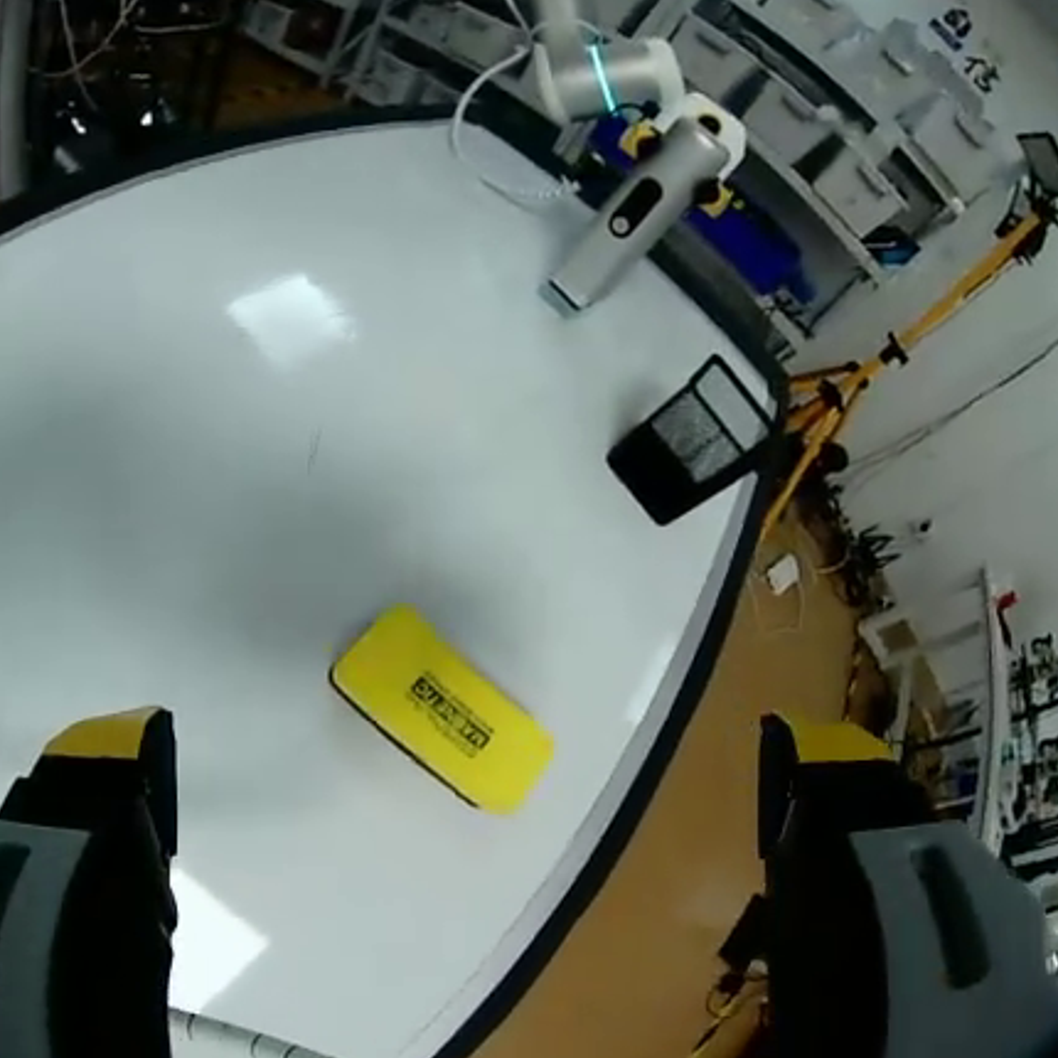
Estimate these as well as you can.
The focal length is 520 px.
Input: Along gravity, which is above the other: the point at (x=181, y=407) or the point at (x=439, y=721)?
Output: The point at (x=439, y=721).
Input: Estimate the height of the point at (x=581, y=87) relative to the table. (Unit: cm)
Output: 15 cm.
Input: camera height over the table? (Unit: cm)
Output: 25 cm.
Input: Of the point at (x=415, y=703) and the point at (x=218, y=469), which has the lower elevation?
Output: The point at (x=218, y=469).
